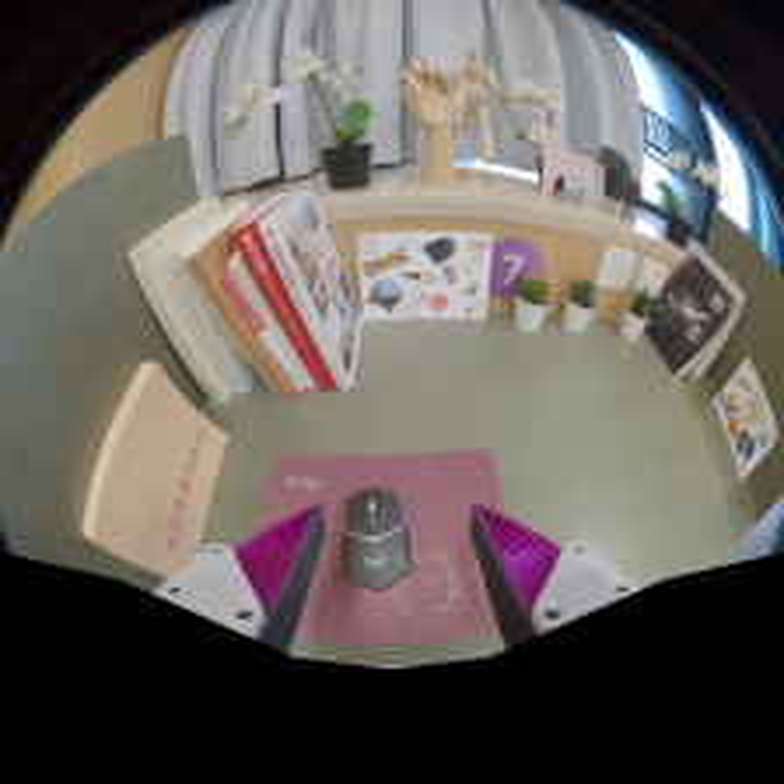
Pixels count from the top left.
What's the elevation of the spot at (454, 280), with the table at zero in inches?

approximately 3 inches

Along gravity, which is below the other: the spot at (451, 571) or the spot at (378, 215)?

the spot at (451, 571)

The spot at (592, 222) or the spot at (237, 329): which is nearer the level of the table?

the spot at (237, 329)

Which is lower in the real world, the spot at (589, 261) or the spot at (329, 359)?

the spot at (329, 359)

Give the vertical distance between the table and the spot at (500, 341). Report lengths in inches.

approximately 0 inches

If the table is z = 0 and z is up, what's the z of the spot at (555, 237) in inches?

approximately 6 inches

